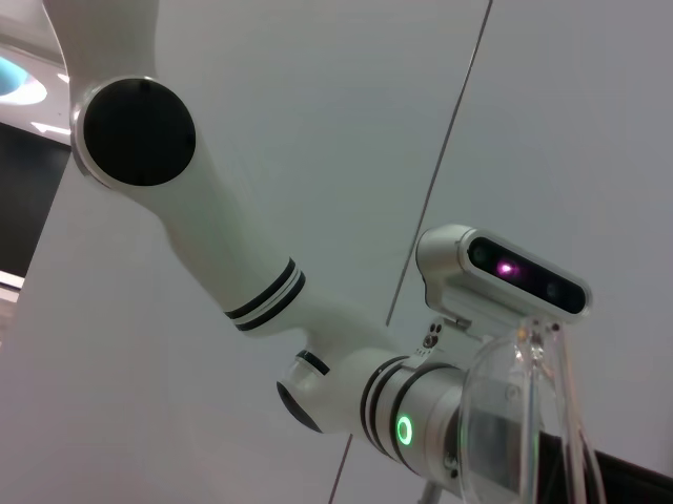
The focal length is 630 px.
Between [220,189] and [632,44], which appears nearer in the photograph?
[220,189]

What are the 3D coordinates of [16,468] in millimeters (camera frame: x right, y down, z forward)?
(-344, 227, 674)

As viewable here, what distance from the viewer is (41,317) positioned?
68.1 centimetres

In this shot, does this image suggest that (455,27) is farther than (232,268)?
Yes

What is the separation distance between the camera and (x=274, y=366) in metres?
0.69

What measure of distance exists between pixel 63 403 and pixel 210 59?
0.40 metres

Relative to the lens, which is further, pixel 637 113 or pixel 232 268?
pixel 637 113

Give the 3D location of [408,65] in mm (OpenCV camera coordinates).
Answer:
(72, -209, 711)

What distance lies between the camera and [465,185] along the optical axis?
71.3cm

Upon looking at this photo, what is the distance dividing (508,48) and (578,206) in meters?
0.20

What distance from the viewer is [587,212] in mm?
728

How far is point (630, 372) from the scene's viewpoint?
72.9cm

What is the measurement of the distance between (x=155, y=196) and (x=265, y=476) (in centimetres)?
43.3

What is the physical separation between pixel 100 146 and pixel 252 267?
11.0 centimetres

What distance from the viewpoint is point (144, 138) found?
0.34 metres

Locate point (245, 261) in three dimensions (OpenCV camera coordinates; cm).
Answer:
(-5.9, 0.5, 38.4)

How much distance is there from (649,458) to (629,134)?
1.211ft

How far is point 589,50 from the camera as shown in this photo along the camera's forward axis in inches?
28.89

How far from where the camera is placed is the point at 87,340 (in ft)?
2.24

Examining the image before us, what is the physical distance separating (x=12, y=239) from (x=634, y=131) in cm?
420.6

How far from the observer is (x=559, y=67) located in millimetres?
729
